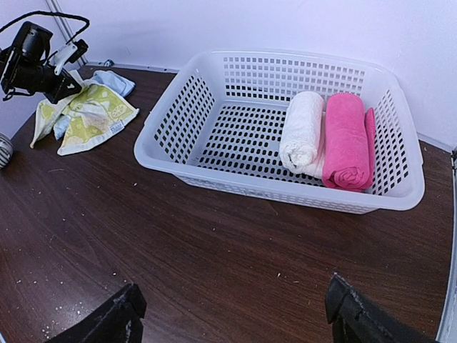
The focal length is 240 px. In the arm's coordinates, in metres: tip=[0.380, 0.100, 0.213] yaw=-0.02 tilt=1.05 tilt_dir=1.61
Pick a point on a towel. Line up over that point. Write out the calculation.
Towel: at (350, 131)
Going straight down, the gripper lands at: (253, 315)
Offset right in the image ≈ 0.145 m
Offset up in the image ≈ 0.207 m
Image right, in the arm's axes = (cos(yaw), sin(yaw)) = (cos(-0.02), sin(-0.02)) = (1.000, -0.020)
Image up, in the arm's axes = (-sin(yaw), cos(yaw)) = (0.020, 1.000)
Move = offset right · image right + offset up · image up = 0.145 · (1.000, -0.020) + 0.207 · (0.020, 1.000) = (0.149, 0.204) m
Goal = tip + move = (0.380, 0.100) + (0.149, 0.204) = (0.529, 0.304) m
Distance to move = √(0.149² + 0.204²) = 0.253 m
Lined up already (within 0.02 m)? 0.253 ≥ 0.02, so no
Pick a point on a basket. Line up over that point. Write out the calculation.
Basket: at (211, 131)
Going straight down, the gripper lands at: (253, 315)
Offset right in the image ≈ -0.058 m
Offset up in the image ≈ 0.293 m
Image right, in the arm's axes = (cos(yaw), sin(yaw)) = (cos(-0.02), sin(-0.02)) = (1.000, -0.020)
Image up, in the arm's axes = (-sin(yaw), cos(yaw)) = (0.020, 1.000)
Move = offset right · image right + offset up · image up = -0.058 · (1.000, -0.020) + 0.293 · (0.020, 1.000) = (-0.052, 0.294) m
Goal = tip + move = (0.380, 0.100) + (-0.052, 0.294) = (0.328, 0.394) m
Distance to move = √((-0.052)² + 0.294²) = 0.299 m
Lined up already (within 0.02 m)? 0.299 ≥ 0.02, so no
